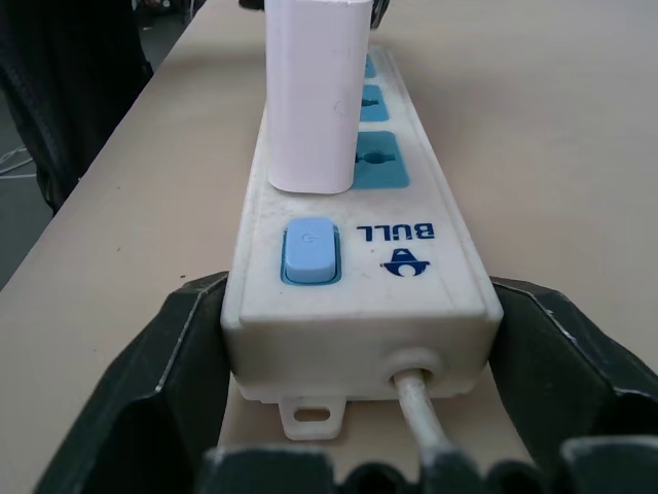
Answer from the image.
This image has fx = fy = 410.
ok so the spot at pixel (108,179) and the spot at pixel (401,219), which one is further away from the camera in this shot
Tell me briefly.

It's the spot at pixel (108,179).

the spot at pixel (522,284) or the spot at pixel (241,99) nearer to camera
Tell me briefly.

The spot at pixel (522,284) is closer to the camera.

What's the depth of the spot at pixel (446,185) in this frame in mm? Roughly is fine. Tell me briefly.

The depth is 108 mm.

